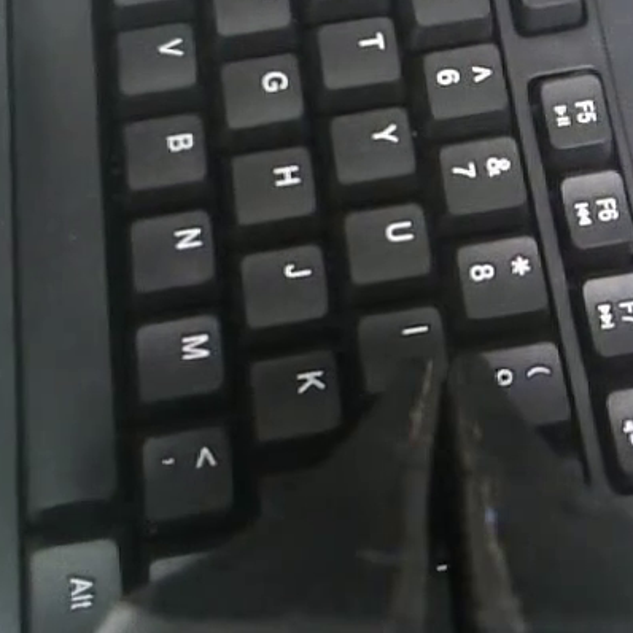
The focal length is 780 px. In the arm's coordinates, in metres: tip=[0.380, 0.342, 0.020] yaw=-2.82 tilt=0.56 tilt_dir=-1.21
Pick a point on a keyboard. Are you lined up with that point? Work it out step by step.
Keyboard: at (272, 143)
Going straight down, the gripper lands at: (443, 451)
Error right in the picture ~ -0.033 m
Error up in the picture ~ 0.053 m
Picture right, in the arm's axes = (cos(yaw), sin(yaw)) = (cos(-2.82), sin(-2.82)) = (-0.949, -0.316)
Picture up, in the arm's axes = (-sin(yaw), cos(yaw)) = (0.316, -0.949)
Move = error right * picture right + error up * picture up = -0.033 * (-0.949, -0.316) + 0.053 * (0.316, -0.949) = (0.048, -0.040) m
New position = tip + move = (0.380, 0.342) + (0.048, -0.040) = (0.428, 0.302) m
Distance to move = sqrt(0.048**2 + (-0.040)**2) = 0.062 m
Lined up (within 0.02 m)? 0.062 >= 0.02, so no
